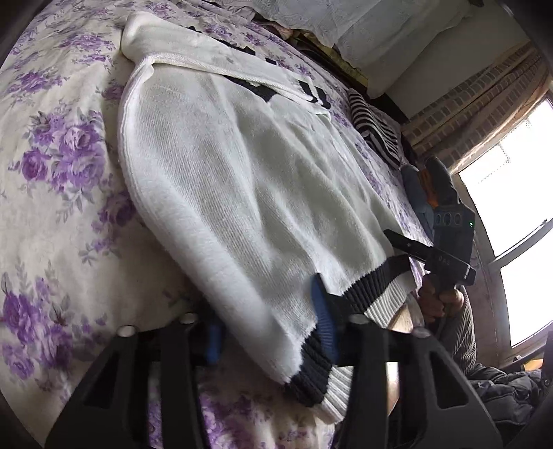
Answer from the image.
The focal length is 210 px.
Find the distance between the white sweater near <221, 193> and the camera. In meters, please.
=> 0.125 meters
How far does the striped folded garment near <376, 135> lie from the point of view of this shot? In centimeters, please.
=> 47.3 centimeters
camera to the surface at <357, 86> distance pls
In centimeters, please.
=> 77.0 centimeters
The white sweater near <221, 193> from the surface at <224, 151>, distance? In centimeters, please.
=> 4.0 centimeters
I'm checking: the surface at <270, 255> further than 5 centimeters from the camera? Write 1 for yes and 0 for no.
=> 1
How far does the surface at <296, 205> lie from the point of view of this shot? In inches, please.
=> 6.2 inches
